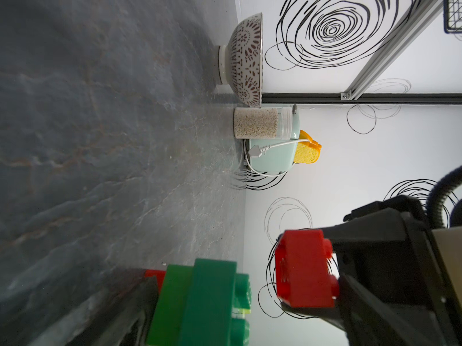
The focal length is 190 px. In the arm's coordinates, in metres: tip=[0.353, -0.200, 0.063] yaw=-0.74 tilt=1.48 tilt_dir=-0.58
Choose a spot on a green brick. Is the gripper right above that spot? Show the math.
Green brick: pixel (163, 334)
Spot straight below the gripper: (245, 284)
Error right in the image ≈ -0.025 m
Error up in the image ≈ 0.000 m
Image right, in the arm's axes = (cos(yaw), sin(yaw)) = (cos(-0.74), sin(-0.74)) = (0.738, -0.674)
Image up, in the arm's axes = (-sin(yaw), cos(yaw)) = (0.674, 0.738)
Move = error right × image right + error up × image up = -0.025 × (0.738, -0.674) + 0.000 × (0.674, 0.738) = (-0.018, 0.017) m
New position = tip + move = (0.353, -0.200) + (-0.018, 0.017) = (0.335, -0.183) m
Length of the move = √((-0.018)² + 0.017²) = 0.025 m
Lined up (within 0.02 m)? 0.025 ≥ 0.02, so no
